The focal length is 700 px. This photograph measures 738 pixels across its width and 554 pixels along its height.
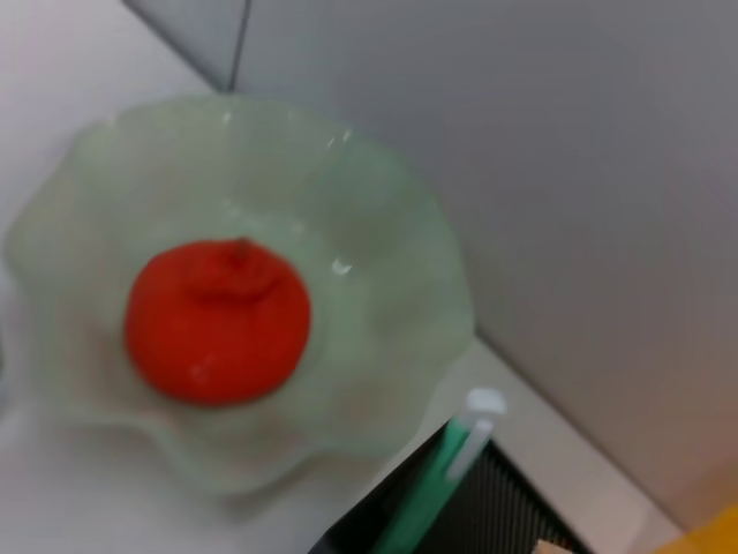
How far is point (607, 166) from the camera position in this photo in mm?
318

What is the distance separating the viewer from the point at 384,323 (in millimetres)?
382

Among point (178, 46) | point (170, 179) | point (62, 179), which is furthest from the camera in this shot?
point (178, 46)

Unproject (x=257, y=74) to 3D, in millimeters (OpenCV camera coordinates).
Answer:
(-75, -129, 443)

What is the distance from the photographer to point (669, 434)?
1.208ft

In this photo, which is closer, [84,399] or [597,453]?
[84,399]

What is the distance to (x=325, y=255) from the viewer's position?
411 mm

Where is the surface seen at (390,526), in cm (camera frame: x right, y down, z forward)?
(0.4, 8.0, 22.7)

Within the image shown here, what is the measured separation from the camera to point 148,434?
1.072 feet

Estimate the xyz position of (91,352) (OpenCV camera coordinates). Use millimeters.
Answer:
(-127, 33, 313)

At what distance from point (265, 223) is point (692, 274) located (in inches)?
9.06

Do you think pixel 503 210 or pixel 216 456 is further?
pixel 503 210

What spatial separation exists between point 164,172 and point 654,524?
1.070 ft

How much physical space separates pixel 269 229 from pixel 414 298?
99 millimetres

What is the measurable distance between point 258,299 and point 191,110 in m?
0.125

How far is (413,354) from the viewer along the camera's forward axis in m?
0.360

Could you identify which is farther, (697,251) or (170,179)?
(170,179)

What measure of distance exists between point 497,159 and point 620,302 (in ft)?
0.308

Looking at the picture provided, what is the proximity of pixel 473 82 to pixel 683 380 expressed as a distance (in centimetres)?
17.8

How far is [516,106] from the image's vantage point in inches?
13.11

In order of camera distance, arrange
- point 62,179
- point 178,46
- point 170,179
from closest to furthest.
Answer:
point 62,179 < point 170,179 < point 178,46

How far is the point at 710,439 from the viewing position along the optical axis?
352 mm

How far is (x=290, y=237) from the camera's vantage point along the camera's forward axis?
0.413m
